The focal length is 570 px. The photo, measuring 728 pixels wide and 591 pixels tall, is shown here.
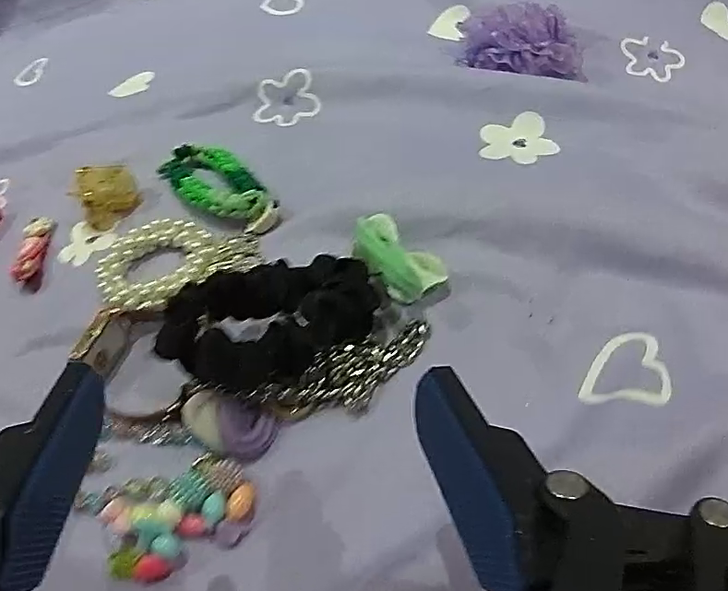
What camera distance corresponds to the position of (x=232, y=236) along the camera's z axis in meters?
0.282

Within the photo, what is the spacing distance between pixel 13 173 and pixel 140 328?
22.9cm

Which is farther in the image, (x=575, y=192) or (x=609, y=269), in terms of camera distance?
(x=575, y=192)

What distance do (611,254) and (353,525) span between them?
15.2cm

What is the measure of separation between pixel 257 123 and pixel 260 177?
2.07 inches

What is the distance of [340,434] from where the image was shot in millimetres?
207

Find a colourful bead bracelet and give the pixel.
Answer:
(171,514)

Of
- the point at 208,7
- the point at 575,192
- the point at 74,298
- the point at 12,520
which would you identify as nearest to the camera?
the point at 12,520

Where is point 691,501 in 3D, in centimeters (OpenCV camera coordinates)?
(10.5, 6.6, 14.8)

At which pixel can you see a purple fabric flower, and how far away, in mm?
(520, 44), 303 mm

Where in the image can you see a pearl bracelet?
(150, 264)

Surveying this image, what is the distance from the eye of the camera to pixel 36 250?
0.297 metres

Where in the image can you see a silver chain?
(363,357)

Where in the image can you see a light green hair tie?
(396,264)

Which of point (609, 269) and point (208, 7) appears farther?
point (208, 7)

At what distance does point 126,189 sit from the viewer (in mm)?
307

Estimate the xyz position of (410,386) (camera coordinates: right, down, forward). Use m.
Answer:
(0.018, 0.035, 0.215)

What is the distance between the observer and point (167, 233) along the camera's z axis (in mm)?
280

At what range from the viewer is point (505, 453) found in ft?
0.298

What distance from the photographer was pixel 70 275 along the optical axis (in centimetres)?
28.8

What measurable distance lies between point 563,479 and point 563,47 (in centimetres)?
29.0

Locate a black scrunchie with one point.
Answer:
(270, 319)

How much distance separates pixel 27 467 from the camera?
0.241ft
